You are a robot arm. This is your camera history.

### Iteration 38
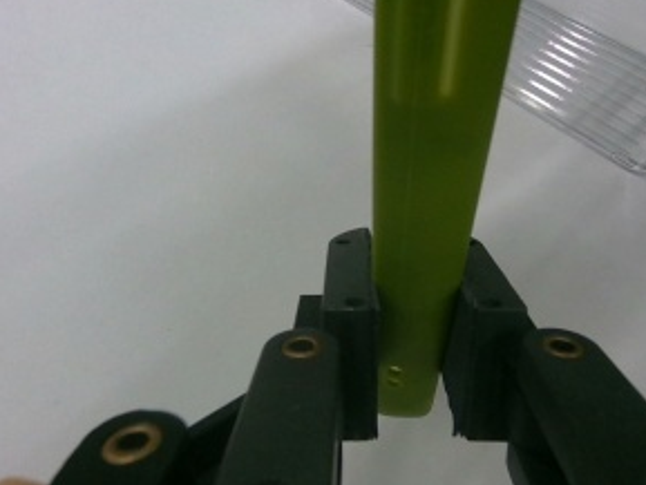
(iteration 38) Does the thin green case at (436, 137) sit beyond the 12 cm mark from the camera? No.
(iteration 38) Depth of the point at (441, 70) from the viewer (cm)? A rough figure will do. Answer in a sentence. Looking through the camera, the point at (441, 70) is about 6 cm away.

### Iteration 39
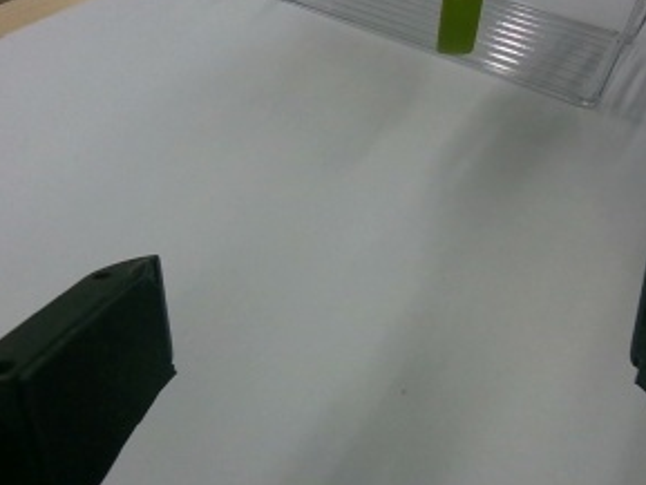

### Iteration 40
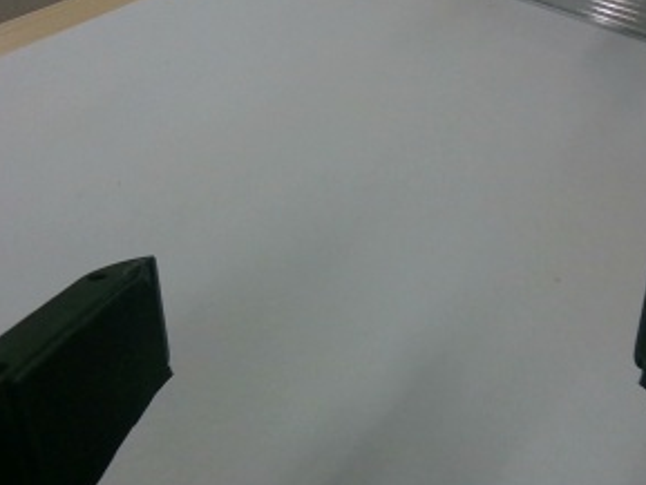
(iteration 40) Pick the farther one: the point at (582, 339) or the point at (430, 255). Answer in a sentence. Between the point at (582, 339) and the point at (430, 255), the one lying at greater depth is the point at (430, 255).
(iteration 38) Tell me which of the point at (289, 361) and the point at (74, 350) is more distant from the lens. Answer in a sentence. Between the point at (289, 361) and the point at (74, 350), the object deeper in the scene is the point at (74, 350).
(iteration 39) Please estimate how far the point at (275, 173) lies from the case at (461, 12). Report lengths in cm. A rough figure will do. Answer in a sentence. The Euclidean distance from the point at (275, 173) to the case at (461, 12) measures 12 cm.
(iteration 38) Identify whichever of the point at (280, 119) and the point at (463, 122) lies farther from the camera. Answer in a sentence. Between the point at (280, 119) and the point at (463, 122), the greater distance from the camera belongs to the point at (280, 119).
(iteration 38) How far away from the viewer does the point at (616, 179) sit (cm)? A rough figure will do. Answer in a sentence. The distance between the lens and the point at (616, 179) is 22 cm.
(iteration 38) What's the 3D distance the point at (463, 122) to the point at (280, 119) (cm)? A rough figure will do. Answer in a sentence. The point at (463, 122) and the point at (280, 119) are 18 cm apart.
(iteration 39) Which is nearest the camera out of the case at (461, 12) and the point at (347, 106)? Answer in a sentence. Comparing the case at (461, 12) with the point at (347, 106), the nearer to the camera is the case at (461, 12).
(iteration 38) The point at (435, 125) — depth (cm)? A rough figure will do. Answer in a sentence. The distance between the lens and the point at (435, 125) is 6 cm.
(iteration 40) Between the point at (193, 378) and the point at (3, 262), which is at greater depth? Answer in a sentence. Of the pair the point at (193, 378) and the point at (3, 262), the one farther out is the point at (3, 262).
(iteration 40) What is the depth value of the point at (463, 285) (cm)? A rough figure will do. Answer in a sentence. The camera sees the point at (463, 285) at a depth of 20 cm.
